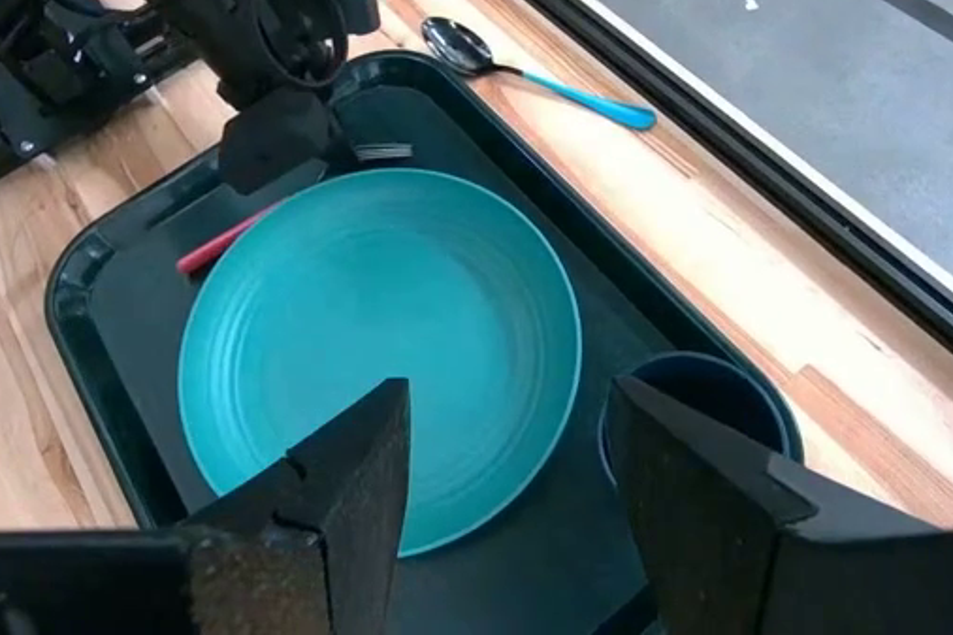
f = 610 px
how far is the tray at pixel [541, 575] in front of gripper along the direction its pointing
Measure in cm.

approximately 17.7 cm

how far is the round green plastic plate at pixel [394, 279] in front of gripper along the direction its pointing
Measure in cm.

approximately 30.9 cm

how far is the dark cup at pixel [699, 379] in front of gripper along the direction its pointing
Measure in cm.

approximately 18.2 cm

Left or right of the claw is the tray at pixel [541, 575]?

right

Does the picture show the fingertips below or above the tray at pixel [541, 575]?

above

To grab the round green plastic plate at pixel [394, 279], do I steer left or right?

left

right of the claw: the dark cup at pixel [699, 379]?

yes

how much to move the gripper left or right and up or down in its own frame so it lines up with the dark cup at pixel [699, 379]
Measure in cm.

right 11.4 cm / down 9.3 cm

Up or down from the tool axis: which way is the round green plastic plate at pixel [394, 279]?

down

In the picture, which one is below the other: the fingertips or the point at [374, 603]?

the point at [374, 603]

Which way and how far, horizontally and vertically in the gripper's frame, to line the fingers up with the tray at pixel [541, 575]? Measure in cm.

right 3.9 cm / down 21.8 cm

